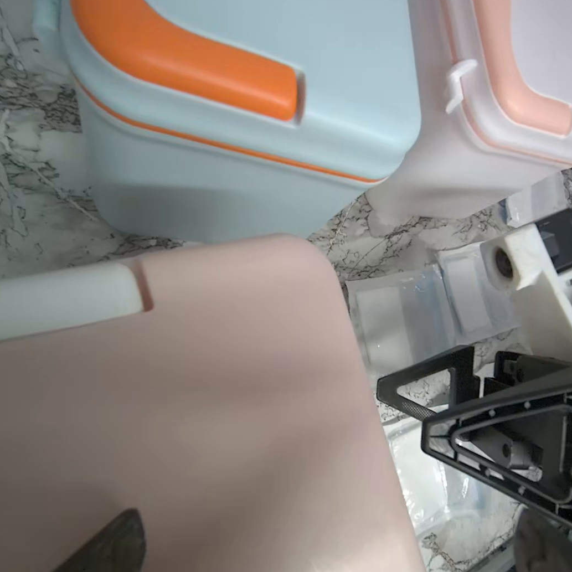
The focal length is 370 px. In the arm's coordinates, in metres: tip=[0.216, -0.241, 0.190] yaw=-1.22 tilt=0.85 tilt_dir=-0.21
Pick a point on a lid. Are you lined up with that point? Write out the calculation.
Lid: pixel (270, 67)
Going straight down, the gripper lands at: (287, 509)
Error right in the picture ≈ -0.008 m
Error up in the picture ≈ 0.148 m
Picture right, in the arm's axes = (cos(yaw), sin(yaw)) = (cos(-1.22), sin(-1.22)) = (0.344, -0.939)
Picture up, in the arm's axes = (-sin(yaw), cos(yaw)) = (0.939, 0.344)
Move = error right * picture right + error up * picture up = -0.008 * (0.344, -0.939) + 0.148 * (0.939, 0.344) = (0.136, 0.058) m
Goal = tip + move = (0.216, -0.241) + (0.136, 0.058) = (0.352, -0.183) m
Distance to move = sqrt(0.136^2 + 0.058^2) = 0.148 m
Lined up (within 0.02 m)? 0.148 >= 0.02, so no
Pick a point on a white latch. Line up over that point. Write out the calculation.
White latch: pixel (454, 93)
Going straight down, the gripper lands at: (287, 509)
Error right in the picture ≈ 0.131 m
Error up in the picture ≈ 0.216 m
Picture right, in the arm's axes = (cos(yaw), sin(yaw)) = (cos(-1.22), sin(-1.22)) = (0.344, -0.939)
Picture up, in the arm's axes = (-sin(yaw), cos(yaw)) = (0.939, 0.344)
Move = error right * picture right + error up * picture up = 0.131 * (0.344, -0.939) + 0.216 * (0.939, 0.344) = (0.248, -0.049) m
Goal = tip + move = (0.216, -0.241) + (0.248, -0.049) = (0.464, -0.290) m
Distance to move = sqrt(0.248^2 + (-0.049)^2) = 0.253 m
Lined up before the move (within 0.02 m)? 0.253 >= 0.02, so no
